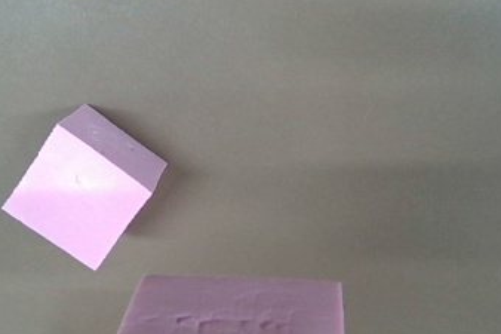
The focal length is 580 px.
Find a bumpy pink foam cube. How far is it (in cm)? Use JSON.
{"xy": [89, 180], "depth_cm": 31.0}
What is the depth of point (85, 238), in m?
0.321
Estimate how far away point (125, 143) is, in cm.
34.4
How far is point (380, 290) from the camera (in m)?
0.403
